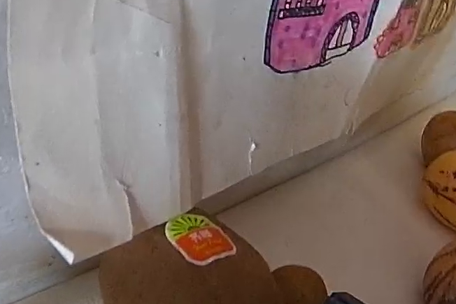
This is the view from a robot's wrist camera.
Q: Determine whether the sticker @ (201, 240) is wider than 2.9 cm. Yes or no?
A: No
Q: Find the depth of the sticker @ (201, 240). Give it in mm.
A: The sticker @ (201, 240) sits about 150 mm away.
